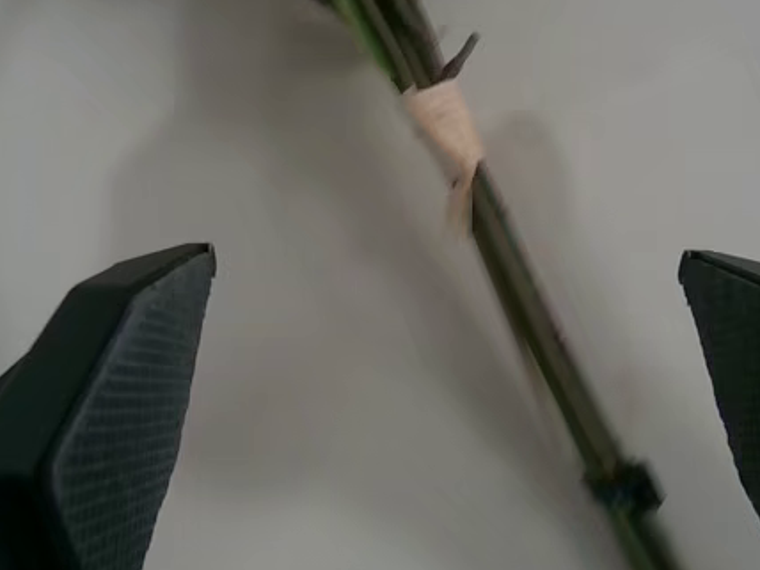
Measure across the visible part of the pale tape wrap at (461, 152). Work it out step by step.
Real span ≈ 1.0 cm
Edge pixels: (437, 162), (482, 144)
Span in pixels = √((482 − 437)² + (162 − 144)²) = 48 px
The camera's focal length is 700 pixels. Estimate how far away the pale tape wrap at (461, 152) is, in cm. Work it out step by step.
Depth = focal length × real span ÷ span in pixels = 700 × 1.0 ÷ 48 = 14.6 cm
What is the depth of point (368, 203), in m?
0.17
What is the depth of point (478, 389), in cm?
16.1
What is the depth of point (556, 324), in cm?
15.5
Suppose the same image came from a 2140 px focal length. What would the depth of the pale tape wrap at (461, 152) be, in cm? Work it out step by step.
Depth = focal length × real span ÷ span in pixels = 2140 × 1.0 ÷ 48 = 44.6 cm
